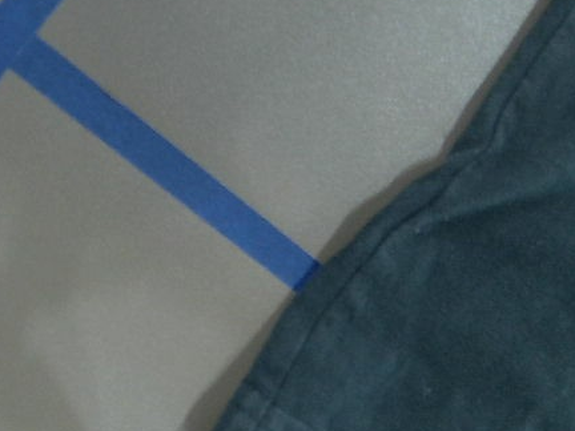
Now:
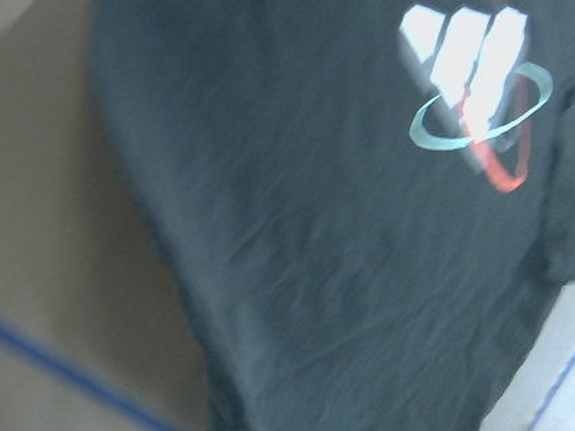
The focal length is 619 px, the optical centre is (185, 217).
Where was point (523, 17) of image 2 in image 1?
out of view
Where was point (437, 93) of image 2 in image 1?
out of view
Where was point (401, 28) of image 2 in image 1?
out of view
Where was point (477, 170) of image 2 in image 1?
out of view
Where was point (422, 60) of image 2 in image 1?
out of view
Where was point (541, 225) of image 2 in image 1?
out of view
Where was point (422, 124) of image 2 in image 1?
out of view
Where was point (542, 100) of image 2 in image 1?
out of view
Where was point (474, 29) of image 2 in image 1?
out of view
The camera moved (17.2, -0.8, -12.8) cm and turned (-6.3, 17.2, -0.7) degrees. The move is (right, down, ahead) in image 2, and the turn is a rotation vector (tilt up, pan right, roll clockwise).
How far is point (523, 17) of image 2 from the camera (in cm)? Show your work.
Match in image 1: out of view, so can't triangulate
Depth ≈ 49.6 cm
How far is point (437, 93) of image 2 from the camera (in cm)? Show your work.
Match in image 1: out of view, so can't triangulate
Depth ≈ 45.2 cm
